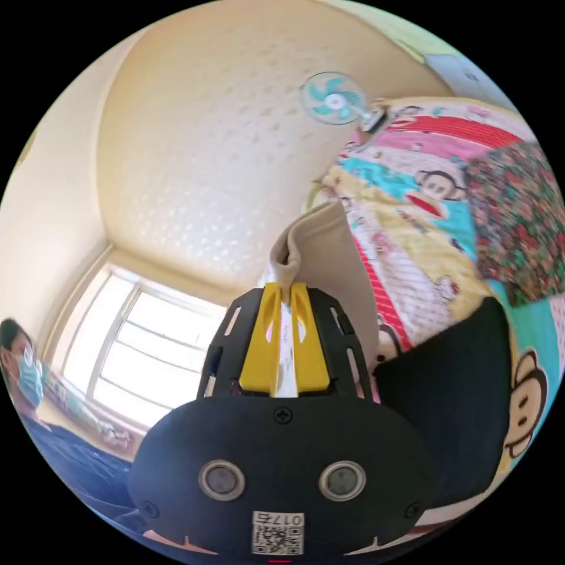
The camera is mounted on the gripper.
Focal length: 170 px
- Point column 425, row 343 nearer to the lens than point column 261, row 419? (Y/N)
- N
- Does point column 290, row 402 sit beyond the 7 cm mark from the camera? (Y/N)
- N
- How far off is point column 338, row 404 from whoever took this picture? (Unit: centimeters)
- 5 cm, roughly.
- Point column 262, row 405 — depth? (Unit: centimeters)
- Depth: 5 cm.
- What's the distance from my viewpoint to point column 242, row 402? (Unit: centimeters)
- Looks like 5 cm.
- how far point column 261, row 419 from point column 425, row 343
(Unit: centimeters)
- ~32 cm
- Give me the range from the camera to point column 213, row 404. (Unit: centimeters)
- 5 cm from the camera.
